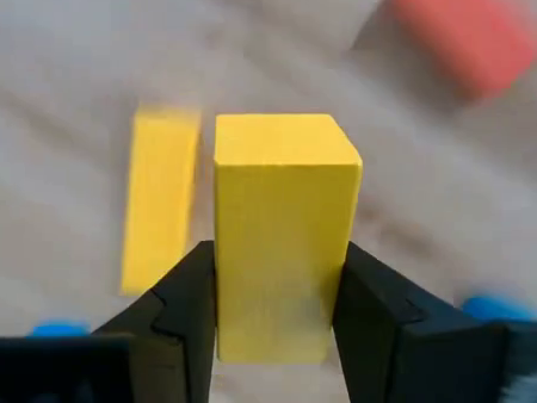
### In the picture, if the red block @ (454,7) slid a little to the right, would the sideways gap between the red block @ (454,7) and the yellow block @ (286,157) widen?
Yes.

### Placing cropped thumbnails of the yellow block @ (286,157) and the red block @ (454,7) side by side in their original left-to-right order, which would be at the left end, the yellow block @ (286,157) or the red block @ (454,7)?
The yellow block.

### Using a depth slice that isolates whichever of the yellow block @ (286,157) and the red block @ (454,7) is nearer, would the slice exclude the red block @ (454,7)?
Yes.

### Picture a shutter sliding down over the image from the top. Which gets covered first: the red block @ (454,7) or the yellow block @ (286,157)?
The red block.

